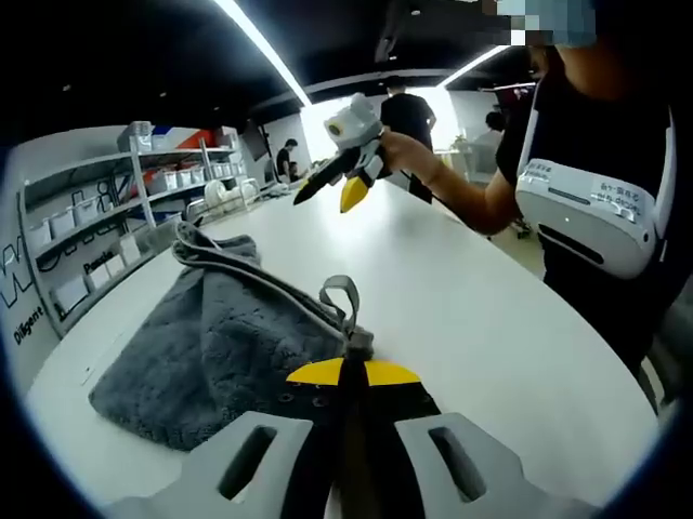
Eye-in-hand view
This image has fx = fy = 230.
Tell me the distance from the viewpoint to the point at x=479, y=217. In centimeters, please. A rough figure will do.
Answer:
Maybe 39 cm.
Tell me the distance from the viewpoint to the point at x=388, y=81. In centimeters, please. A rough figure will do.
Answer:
Maybe 416 cm.
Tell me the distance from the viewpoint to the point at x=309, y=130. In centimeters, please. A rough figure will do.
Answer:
Maybe 521 cm.
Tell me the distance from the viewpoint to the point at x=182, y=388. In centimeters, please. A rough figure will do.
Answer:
Maybe 12 cm.
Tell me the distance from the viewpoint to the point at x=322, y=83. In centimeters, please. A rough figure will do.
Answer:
Maybe 408 cm.
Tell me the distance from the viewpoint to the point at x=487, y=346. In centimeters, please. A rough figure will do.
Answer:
Maybe 12 cm.
